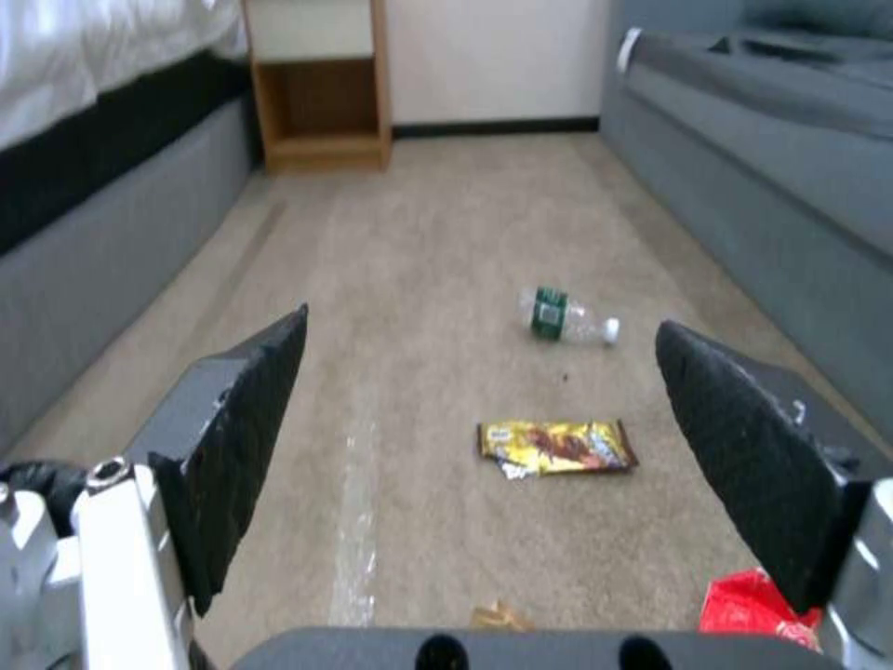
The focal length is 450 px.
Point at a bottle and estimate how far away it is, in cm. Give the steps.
Pixel: (556, 317)
Opposite edges: (518, 308), (618, 326)
Apparent size = √((618 − 518)² + (326 − 308)²) = 102 px
Real size ≈ 17.8 cm
Distance = focal length × real size / apparent size = 450 × 17.8 / 102 = 78.5 cm
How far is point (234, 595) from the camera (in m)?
0.497
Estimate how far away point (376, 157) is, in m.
1.530
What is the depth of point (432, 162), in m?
1.592
